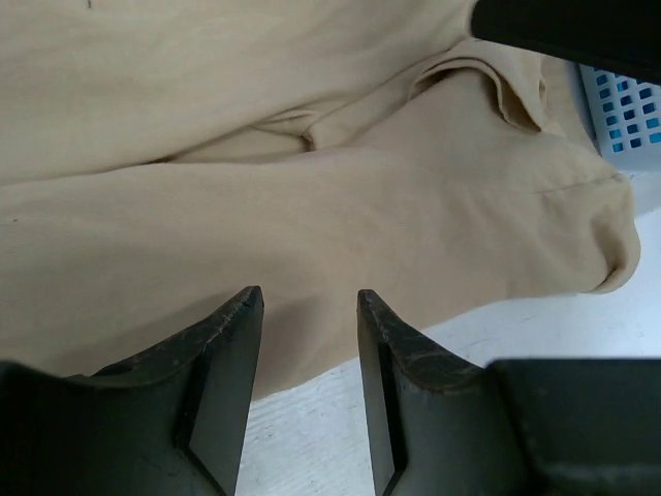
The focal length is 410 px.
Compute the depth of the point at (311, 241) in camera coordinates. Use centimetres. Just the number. 18.7
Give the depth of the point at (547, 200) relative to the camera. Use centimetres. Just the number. 25.1
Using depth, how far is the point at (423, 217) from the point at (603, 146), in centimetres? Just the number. 21.0
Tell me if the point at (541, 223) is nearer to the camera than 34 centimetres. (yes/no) yes
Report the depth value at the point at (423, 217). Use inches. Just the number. 8.3
